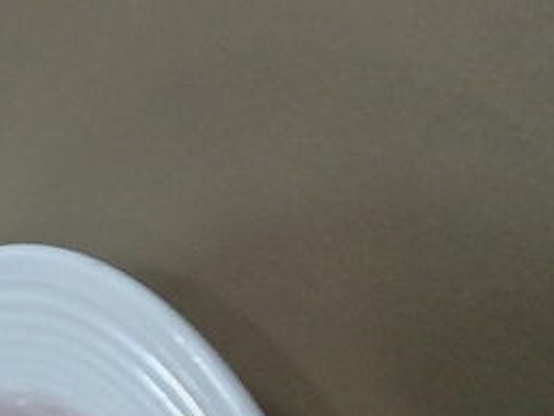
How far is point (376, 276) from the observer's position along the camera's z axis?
187mm

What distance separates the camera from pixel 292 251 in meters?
0.20

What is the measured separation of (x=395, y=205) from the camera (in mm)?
186

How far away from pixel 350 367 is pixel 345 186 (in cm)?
3.5

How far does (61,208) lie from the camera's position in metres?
0.26

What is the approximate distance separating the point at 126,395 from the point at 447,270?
6.0 centimetres

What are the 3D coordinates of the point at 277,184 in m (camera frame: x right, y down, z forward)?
(0.000, -0.005, 0.207)

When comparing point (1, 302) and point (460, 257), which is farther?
point (1, 302)

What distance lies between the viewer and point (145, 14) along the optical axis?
242 millimetres

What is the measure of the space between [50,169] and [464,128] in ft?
0.41

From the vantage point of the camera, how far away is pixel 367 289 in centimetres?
18.8

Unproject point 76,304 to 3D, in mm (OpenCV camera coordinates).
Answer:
(-37, 18, 182)

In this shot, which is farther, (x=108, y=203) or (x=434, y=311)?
(x=108, y=203)

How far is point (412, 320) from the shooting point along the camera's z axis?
180 millimetres

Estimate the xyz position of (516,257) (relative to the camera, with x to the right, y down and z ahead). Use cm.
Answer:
(4.0, 0.8, 16.8)

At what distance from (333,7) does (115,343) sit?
0.08 m

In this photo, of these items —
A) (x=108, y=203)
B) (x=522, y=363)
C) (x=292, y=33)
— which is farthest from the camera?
(x=108, y=203)

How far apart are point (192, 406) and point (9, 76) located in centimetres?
15.6

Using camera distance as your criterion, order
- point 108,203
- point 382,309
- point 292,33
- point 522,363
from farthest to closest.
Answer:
point 108,203 > point 292,33 > point 382,309 > point 522,363

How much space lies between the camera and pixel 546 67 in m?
0.17

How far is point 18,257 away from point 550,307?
0.10 m

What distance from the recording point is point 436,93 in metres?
0.18

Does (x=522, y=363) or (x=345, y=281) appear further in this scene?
(x=345, y=281)
